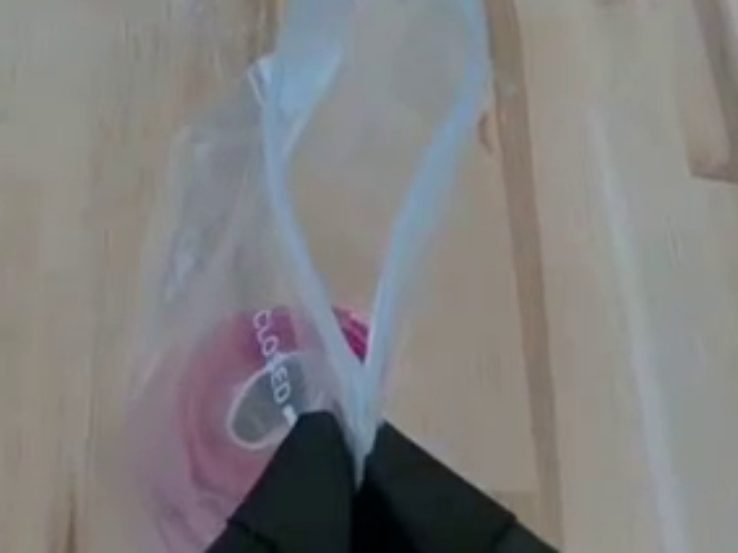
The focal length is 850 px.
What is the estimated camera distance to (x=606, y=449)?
307 millimetres

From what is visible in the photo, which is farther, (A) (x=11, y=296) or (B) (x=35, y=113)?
(B) (x=35, y=113)

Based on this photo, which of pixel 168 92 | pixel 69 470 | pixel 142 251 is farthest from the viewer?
pixel 168 92

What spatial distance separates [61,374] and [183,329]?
0.042 meters

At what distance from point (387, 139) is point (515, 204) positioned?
0.185 feet

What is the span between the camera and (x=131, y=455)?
252 millimetres

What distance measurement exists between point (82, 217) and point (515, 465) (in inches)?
6.69

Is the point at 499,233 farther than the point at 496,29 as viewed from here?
No

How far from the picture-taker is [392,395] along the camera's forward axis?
290 millimetres

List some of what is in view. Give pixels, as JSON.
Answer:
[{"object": "clear bag", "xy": [329, 194]}]

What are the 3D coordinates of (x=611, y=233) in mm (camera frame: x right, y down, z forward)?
(95, -17, 352)

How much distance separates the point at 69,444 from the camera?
0.247m

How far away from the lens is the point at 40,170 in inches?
11.16

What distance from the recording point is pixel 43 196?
0.280 m

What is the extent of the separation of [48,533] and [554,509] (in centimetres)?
16.5

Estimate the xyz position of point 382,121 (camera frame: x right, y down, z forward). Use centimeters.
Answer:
(0.4, -6.1, 33.9)

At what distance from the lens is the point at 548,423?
305 millimetres

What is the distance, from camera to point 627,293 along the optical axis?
34.1 centimetres
